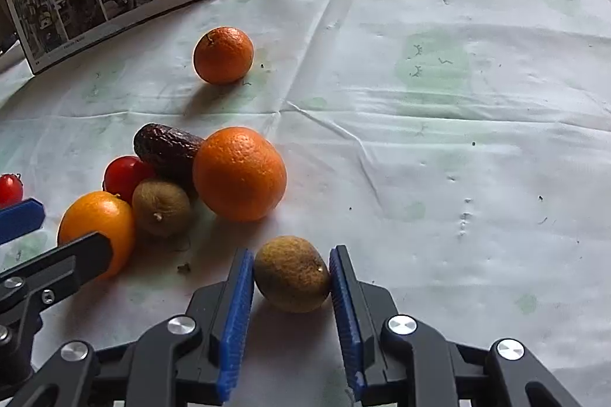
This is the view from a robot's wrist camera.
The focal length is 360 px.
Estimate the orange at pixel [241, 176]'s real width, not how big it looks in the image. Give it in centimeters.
3.9 cm
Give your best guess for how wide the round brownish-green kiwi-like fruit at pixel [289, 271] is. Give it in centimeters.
2.3 cm
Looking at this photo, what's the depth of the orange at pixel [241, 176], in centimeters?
13.4 cm
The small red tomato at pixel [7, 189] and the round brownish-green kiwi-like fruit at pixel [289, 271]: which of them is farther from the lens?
the small red tomato
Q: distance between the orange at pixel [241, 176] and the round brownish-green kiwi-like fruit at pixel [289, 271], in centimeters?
4.2 cm
